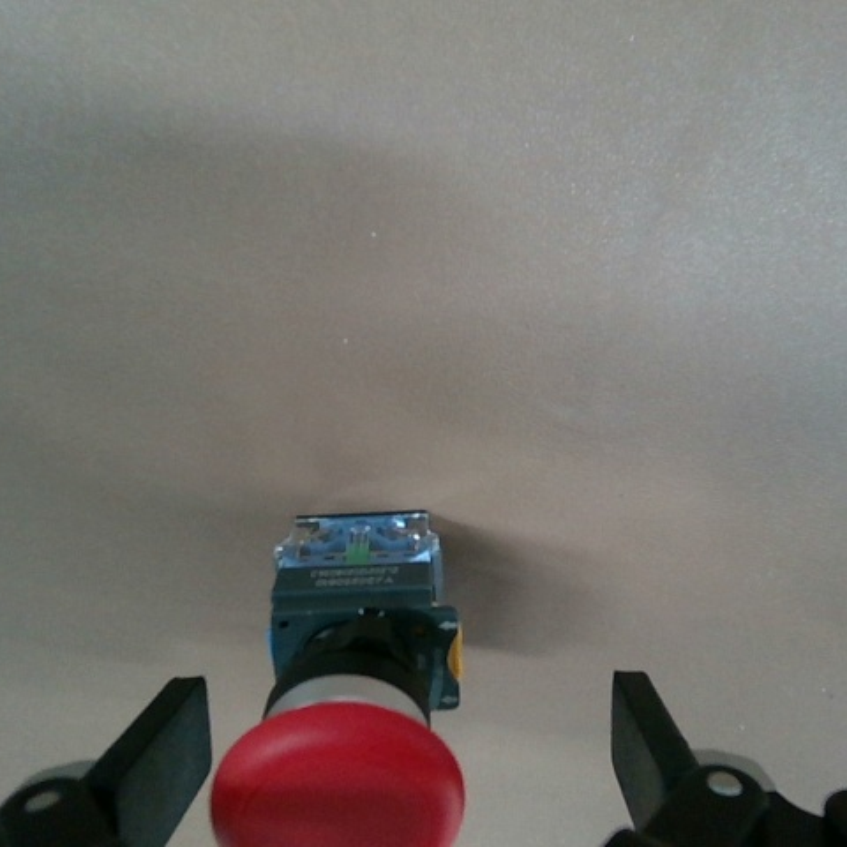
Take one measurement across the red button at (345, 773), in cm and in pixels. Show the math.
True size: about 3.7 cm
Edges: (216, 773), (461, 773)
Apparent size = 461 - 216 = 245 px
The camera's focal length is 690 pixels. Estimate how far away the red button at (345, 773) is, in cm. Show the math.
Distance from the camera = focal length * true size / apparent size = 690 * 3.7 / 245 = 10.4 cm
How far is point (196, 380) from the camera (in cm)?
15.4
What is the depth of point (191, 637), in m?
0.177
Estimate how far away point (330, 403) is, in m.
0.158
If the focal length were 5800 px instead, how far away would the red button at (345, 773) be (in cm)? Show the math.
Distance from the camera = focal length * true size / apparent size = 5800 * 3.7 / 245 = 87.6 cm
